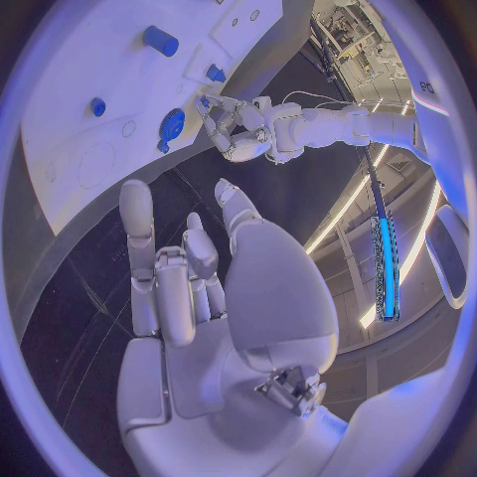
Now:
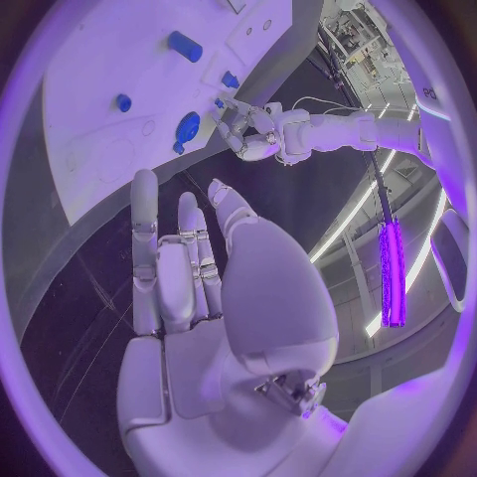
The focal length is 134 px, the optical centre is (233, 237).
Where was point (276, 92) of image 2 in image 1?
[267, 87]
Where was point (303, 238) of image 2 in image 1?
[296, 232]
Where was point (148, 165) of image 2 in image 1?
[132, 166]
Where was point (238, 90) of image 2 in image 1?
[225, 85]
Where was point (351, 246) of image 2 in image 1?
[344, 239]
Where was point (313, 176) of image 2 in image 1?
[305, 170]
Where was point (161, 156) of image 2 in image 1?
[145, 156]
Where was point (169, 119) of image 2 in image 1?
[151, 118]
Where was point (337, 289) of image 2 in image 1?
[331, 282]
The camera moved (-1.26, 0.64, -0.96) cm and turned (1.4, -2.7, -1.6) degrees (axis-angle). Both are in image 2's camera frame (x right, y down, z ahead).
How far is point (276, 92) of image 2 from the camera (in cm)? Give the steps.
Same point in image 1: (267, 87)
Lens distortion: too large to triangulate
Depth ≈ 51.4 cm
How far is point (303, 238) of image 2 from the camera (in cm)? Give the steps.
Same point in image 1: (296, 232)
Lens distortion: too large to triangulate
Depth ≈ 107.6 cm
